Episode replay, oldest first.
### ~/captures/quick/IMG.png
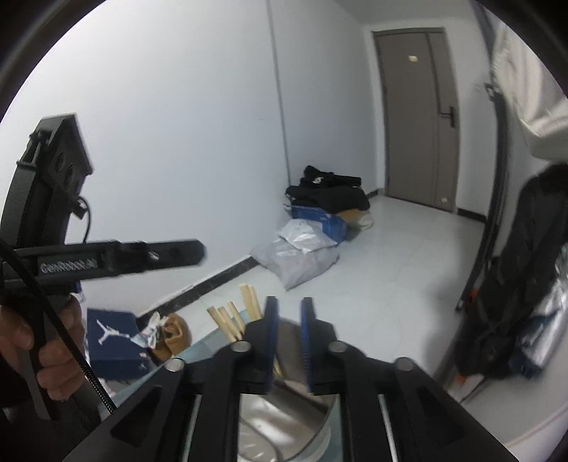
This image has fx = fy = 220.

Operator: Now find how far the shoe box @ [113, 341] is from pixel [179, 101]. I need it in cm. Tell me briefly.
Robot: approx 106.1 cm
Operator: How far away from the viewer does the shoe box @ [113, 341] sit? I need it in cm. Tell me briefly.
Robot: The camera is 58.9 cm from the shoe box @ [113, 341].
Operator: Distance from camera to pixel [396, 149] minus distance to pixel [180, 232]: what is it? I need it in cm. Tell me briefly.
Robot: 108.3 cm, approximately.
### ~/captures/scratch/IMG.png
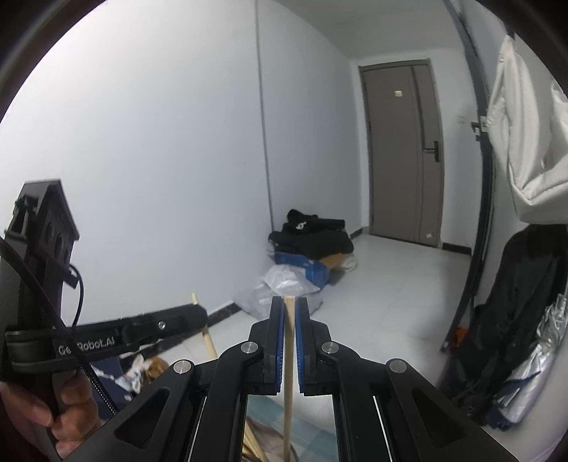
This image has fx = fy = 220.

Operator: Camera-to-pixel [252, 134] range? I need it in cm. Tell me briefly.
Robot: It's roughly 113.7 cm from the lens.
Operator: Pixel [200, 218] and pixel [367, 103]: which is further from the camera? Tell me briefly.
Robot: Looks like pixel [367, 103].
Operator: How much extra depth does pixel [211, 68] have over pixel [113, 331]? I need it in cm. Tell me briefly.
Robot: Around 73.8 cm, I think.
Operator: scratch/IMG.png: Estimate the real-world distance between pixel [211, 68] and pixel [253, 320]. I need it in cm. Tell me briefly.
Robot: approx 143.0 cm
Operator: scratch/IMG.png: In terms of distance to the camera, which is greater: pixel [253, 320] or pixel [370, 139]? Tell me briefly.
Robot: The farther one is pixel [370, 139].
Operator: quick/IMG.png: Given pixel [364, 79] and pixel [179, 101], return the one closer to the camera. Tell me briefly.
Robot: Closer: pixel [179, 101]
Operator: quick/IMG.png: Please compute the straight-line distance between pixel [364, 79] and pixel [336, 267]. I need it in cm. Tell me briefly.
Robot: That's roughly 192.0 cm.
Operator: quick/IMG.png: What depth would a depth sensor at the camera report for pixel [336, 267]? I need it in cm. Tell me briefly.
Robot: Pixel [336, 267] sits about 125.9 cm away.
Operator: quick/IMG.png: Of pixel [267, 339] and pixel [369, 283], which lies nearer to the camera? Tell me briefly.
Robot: Pixel [267, 339].
